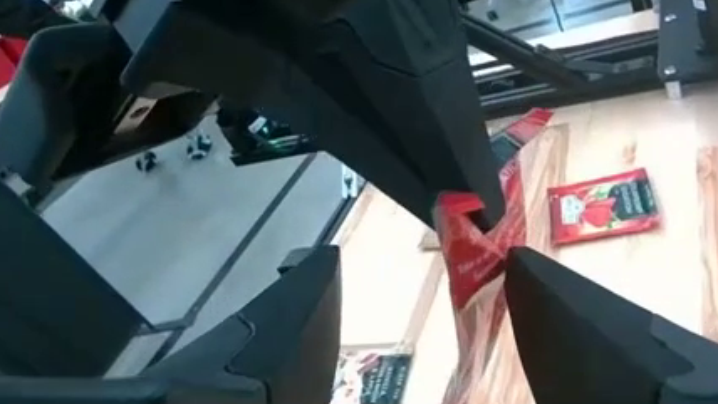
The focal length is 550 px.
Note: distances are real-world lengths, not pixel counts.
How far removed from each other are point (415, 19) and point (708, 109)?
42.6cm

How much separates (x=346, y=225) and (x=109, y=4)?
1.458 ft

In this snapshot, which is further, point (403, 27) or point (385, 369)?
point (385, 369)

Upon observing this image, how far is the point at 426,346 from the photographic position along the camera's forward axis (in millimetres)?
384

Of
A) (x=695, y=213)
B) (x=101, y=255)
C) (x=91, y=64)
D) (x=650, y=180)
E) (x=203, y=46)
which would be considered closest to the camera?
(x=203, y=46)

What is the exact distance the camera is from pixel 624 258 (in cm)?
36.2

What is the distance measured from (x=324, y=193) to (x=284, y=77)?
7.721 ft

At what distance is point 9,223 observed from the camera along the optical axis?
1812 mm

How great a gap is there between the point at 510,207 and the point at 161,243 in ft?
9.476

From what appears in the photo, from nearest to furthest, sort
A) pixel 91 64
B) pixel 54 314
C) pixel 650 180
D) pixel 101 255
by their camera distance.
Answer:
1. pixel 91 64
2. pixel 650 180
3. pixel 54 314
4. pixel 101 255

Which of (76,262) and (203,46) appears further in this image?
(76,262)

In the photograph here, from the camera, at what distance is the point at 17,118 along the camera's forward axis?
136 mm

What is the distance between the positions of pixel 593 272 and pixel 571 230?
44mm

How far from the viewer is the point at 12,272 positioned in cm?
181.0

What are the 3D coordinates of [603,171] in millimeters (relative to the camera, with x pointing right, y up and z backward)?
(198, 25, -436)

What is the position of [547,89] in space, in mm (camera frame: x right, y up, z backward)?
(191, 113, -539)

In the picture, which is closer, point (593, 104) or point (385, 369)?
point (385, 369)

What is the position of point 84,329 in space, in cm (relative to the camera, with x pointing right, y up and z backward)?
(-98.6, -45.7, -200.7)

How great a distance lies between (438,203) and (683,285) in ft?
0.946

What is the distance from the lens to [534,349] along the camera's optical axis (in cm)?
9.3

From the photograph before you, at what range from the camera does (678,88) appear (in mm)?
456

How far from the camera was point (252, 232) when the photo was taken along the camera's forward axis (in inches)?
97.40

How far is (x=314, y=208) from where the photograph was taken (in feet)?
7.832
